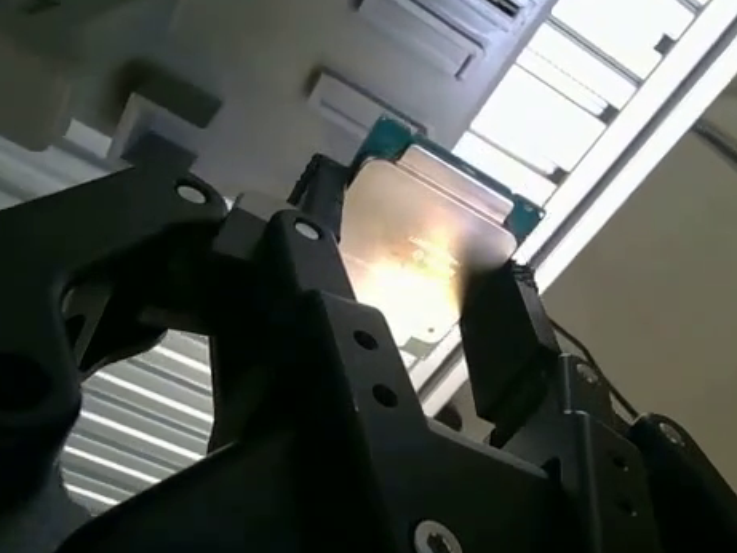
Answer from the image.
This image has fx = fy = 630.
Between the point at x=133, y=190 and the point at x=256, y=544, which is nearer the lens? -> point at x=256, y=544
Judge whether the point at x=317, y=306 lies more than 2 inches away from the camera. -> yep
Compare the point at x=246, y=510 with the point at x=477, y=277: which one is closer to the camera? -> point at x=246, y=510
Any idea how far the point at x=256, y=544 is from the point at x=677, y=349? Give it in inches. Digits only. -> 60.0
From the camera, how far is the point at x=207, y=8? Give it in inches. Digits only. -> 11.1
What's the camera depth reading for the point at x=677, y=349? Give it in inches. Digits only. -> 55.3
What is the direct line distance between the point at x=207, y=8 and the point at x=317, y=306? Give it in inches. Digits only. -> 9.4
